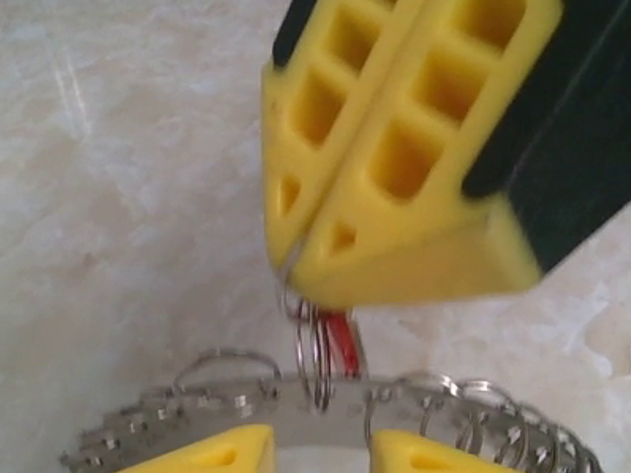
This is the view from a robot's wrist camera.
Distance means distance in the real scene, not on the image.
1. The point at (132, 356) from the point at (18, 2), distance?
18.5 inches
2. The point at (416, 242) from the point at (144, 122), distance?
16.0 inches
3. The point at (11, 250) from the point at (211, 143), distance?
5.9 inches
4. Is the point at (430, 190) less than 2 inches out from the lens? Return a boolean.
false
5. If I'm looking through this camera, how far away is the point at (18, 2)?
24.1 inches
